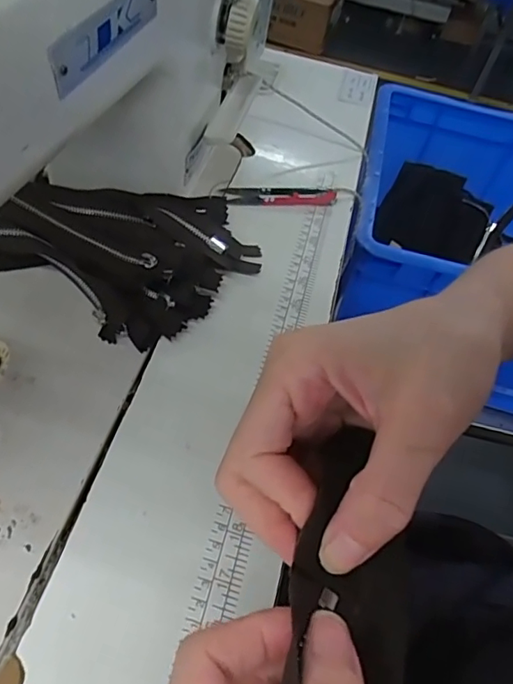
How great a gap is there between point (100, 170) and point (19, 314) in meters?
0.129

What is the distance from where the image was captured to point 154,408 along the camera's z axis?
1.089 ft

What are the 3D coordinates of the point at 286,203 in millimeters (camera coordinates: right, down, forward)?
(26, -123, 469)

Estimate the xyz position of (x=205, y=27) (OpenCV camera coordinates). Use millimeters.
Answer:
(-38, -238, 391)

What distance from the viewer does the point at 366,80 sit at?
638 millimetres

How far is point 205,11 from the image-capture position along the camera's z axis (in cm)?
38.2

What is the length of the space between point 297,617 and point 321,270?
0.307 metres

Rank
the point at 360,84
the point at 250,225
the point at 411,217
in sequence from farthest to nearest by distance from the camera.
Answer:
the point at 411,217 → the point at 360,84 → the point at 250,225

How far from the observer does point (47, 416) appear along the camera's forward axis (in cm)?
31.9

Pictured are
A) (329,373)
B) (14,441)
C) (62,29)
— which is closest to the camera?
(329,373)

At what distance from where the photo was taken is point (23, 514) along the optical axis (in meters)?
0.283

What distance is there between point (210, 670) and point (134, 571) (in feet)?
0.444

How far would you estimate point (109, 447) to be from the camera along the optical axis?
0.315 meters

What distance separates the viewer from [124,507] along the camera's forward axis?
0.293m

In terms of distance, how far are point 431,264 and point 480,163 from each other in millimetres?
350

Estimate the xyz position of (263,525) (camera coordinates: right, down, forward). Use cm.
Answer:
(0.2, 6.1, 18.2)

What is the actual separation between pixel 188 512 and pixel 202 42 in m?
0.341

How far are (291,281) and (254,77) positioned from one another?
0.206 m

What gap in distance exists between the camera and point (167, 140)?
0.407 meters

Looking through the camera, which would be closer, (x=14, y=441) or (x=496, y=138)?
(x=14, y=441)

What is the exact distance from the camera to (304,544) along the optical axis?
169mm

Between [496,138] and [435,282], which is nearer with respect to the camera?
[435,282]

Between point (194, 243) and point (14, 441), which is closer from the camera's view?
point (14, 441)
